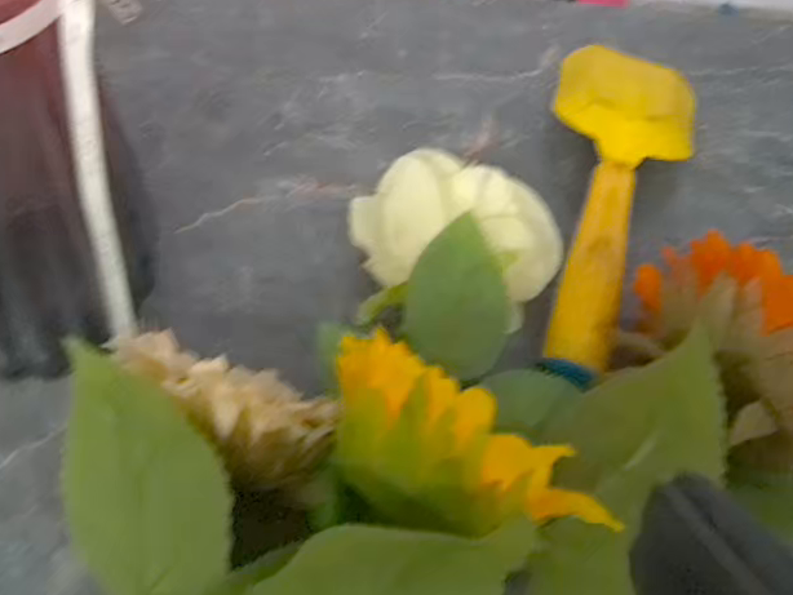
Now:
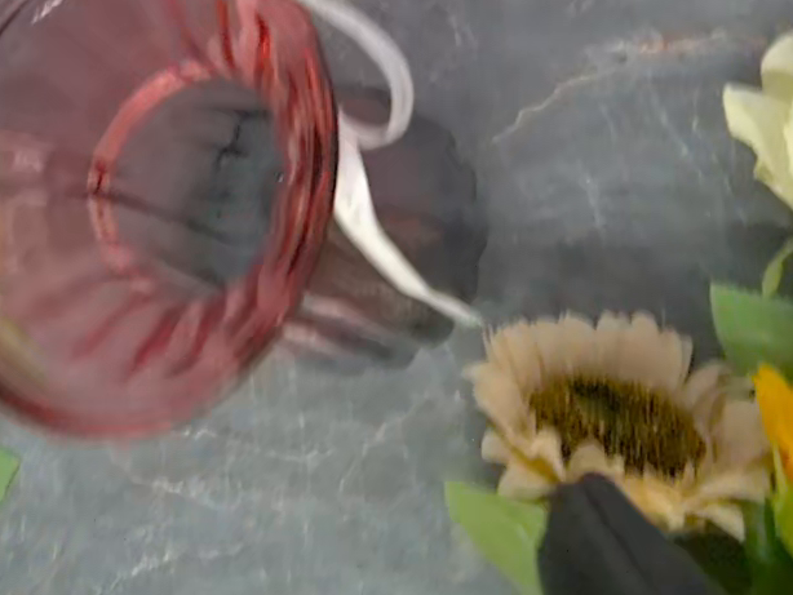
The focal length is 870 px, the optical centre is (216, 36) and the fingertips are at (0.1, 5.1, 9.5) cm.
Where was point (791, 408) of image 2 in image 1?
[355, 349]
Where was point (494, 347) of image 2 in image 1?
[140, 340]
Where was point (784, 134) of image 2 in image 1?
[383, 215]
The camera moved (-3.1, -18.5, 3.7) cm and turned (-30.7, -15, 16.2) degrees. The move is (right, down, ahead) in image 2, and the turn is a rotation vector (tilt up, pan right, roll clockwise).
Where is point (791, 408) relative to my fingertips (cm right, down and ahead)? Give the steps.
In image 1: (355, 349)
Lens distortion: small
Without the rotation = (355, 349) rotated by (30.7, 15, -16.2) degrees = (619, -211)
Disparity in y = -211 - 408 = -619 px
Pixels from centre = -211 - 36 = -247 px
Depth = (focal length * move down - pixels from centre * move ahead) / disparity = (870 * (-18.5) - (-247) * 3.7) / (-619) = (-16095 - (-913.9)) / (-619) = -15181.1 / (-619) = 24.5 cm
Right of the camera ≈ 16.1 cm
Down from the camera ≈ 9.8 cm
Offset = (right, down, depth) - fingertips = (16.1, 9.8, 24.5) - (0.1, 5.1, 9.5) = (16.0, 4.7, 15.0) cm
Would closing now pinch that exact spot? no
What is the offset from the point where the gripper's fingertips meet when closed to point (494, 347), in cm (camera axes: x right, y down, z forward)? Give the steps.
In image 1: (140, 340)
Lens distortion: small
Without the rotation = (140, 340) rotated by (30.7, 15, -16.2) degrees = (391, -160)
Disparity in y = -160 - 347 = -507 px
Pixels from centre = -160 - 36 = -196 px
Depth = (focal length * move down - pixels from centre * move ahead) / disparity = (870 * (-18.5) - (-196) * 3.7) / (-507) = (-16095 - (-725.2)) / (-507) = -15369.8 / (-507) = 30.3 cm
Right of the camera ≈ 9.7 cm
Down from the camera ≈ 10.2 cm
Offset = (right, down, depth) - fingertips = (9.7, 10.2, 30.3) - (0.1, 5.1, 9.5) = (9.6, 5.1, 20.8) cm
Would closing now pinch that exact spot? no
